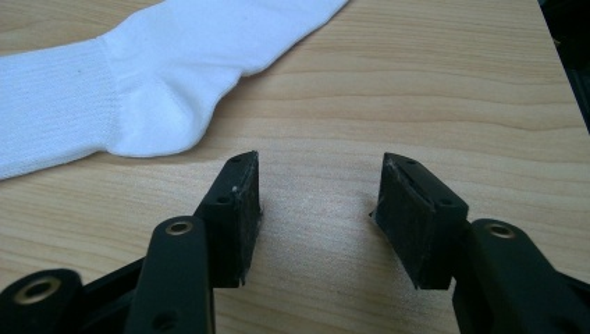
**What is the distance between the camera and the spot at pixel column 31, row 43?
A. 10.9 cm
B. 15.4 cm
C. 7.7 cm**
B. 15.4 cm

**What's the spatial distance between the spot at pixel column 395, row 285 and the spot at pixel column 43, row 194?
A. 18.6 cm
B. 26.8 cm
C. 12.9 cm
D. 38.8 cm**
C. 12.9 cm

**Give the depth of the spot at pixel column 29, row 29 relative to the camera.
A. 15.9 cm
B. 105.1 cm
C. 56.0 cm
D. 29.9 cm**
A. 15.9 cm

**Which one is closer to the lens, the spot at pixel column 468, row 184 or the spot at pixel column 415, row 220, in this image?
A. the spot at pixel column 415, row 220
B. the spot at pixel column 468, row 184**
A. the spot at pixel column 415, row 220

**Depth to the spot at pixel column 395, row 285, please.
A. 9.4 cm
B. 42.6 cm
C. 20.0 cm**
A. 9.4 cm

